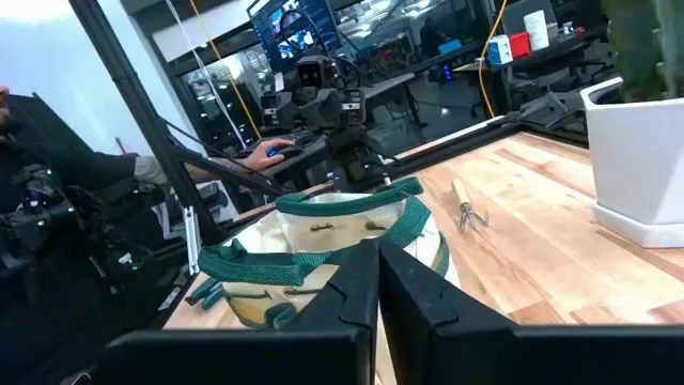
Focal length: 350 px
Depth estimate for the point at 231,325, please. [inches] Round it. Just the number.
18
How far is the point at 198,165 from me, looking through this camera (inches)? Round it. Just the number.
29
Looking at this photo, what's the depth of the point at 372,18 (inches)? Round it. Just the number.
141
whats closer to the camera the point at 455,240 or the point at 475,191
point at 455,240
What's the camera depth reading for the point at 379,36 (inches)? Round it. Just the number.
144
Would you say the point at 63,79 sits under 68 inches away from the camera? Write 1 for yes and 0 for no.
0
